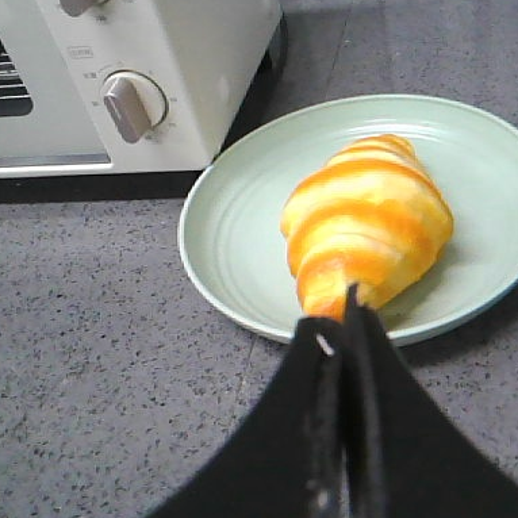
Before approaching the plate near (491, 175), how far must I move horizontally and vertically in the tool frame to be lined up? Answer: You'd move 8.7 centimetres right and 5.6 centimetres down.
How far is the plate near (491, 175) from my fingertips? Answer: That's about 27.4 centimetres.
